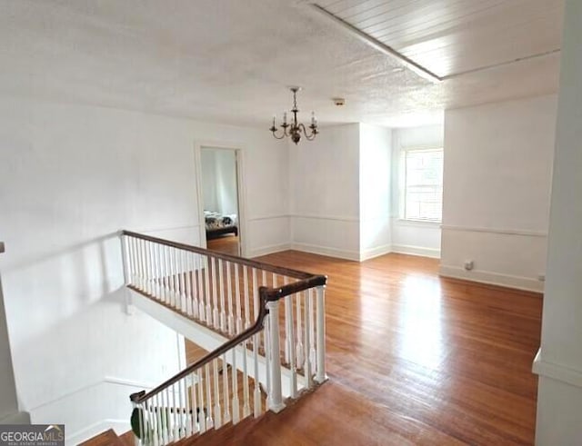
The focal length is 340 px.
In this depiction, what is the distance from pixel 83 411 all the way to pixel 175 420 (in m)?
2.32

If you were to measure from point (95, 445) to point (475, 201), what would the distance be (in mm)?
5956

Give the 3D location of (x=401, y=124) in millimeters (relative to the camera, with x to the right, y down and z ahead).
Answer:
(2033, -1807, 6238)

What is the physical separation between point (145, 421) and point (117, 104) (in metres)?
3.74

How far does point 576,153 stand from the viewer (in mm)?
1382

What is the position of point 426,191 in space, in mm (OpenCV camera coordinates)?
(2600, -609, 6484)

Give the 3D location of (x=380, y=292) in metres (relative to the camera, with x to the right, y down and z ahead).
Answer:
(1.19, 0.93, 4.52)

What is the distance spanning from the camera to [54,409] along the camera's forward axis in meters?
4.27

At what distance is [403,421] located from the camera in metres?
2.09

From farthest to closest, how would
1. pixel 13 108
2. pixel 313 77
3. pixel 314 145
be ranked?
pixel 314 145, pixel 13 108, pixel 313 77

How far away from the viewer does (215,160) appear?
10273 millimetres

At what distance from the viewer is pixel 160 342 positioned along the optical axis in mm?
5336

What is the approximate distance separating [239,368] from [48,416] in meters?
2.88

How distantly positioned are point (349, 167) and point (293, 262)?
2009mm

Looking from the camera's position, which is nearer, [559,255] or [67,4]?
[559,255]

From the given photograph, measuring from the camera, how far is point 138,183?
4.87 m

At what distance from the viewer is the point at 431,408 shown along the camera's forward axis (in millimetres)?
2225

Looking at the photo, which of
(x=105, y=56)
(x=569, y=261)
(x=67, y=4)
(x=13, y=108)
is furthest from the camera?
(x=13, y=108)

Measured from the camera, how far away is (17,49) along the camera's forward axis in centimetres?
244

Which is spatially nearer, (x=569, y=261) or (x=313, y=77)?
(x=569, y=261)

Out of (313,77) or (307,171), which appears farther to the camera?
(307,171)

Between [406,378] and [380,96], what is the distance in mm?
3055

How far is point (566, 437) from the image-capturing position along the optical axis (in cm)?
154
